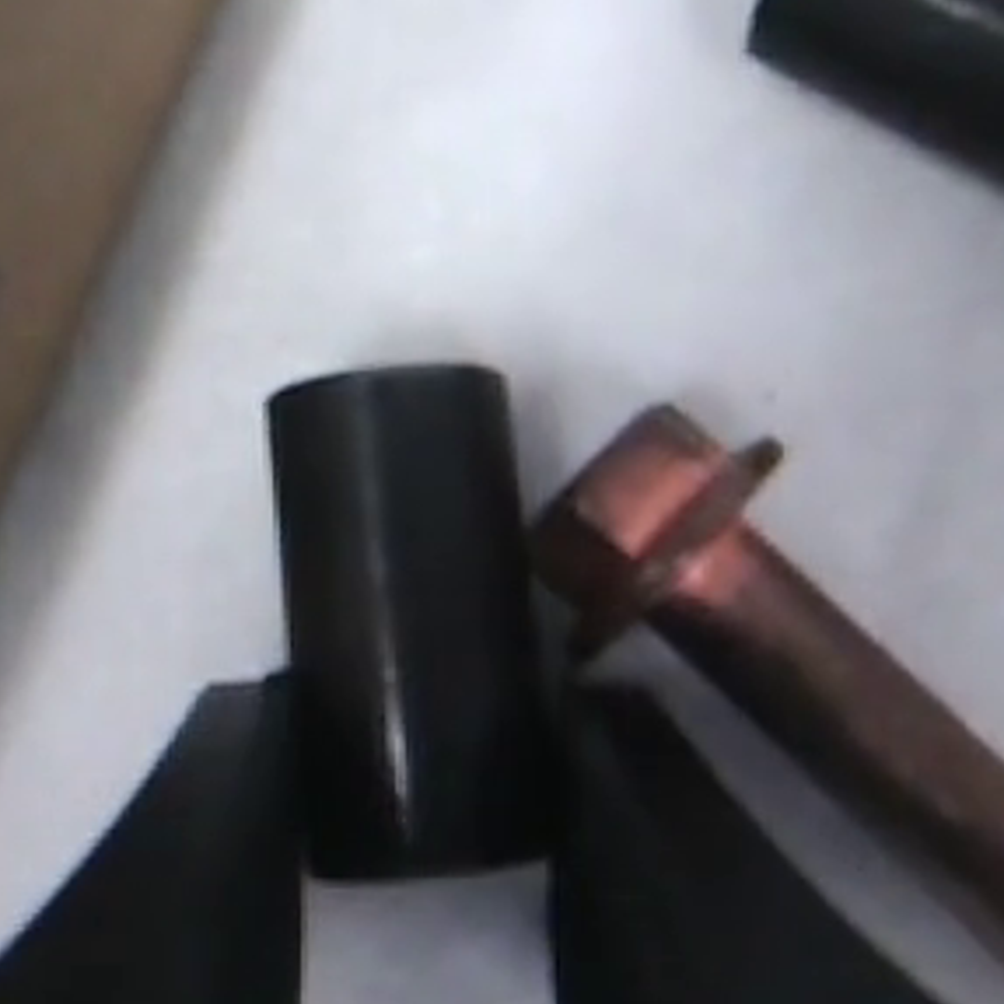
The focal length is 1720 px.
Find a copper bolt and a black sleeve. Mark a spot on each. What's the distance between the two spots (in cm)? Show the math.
Copper bolt: pixel (935, 795), depth ≈ 10.4 cm
Black sleeve: pixel (407, 606), depth ≈ 10.8 cm
Gap across the image ≈ 3.3 cm
Depth gap = 10.8 − 10.4 = 0.4 cm
Distance = √(gap across the image² + depth gap²) = √(3.3² + 0.4²) = 3.3 cm
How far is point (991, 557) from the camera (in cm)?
11.2
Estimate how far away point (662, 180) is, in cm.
11.9
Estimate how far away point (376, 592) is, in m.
0.11
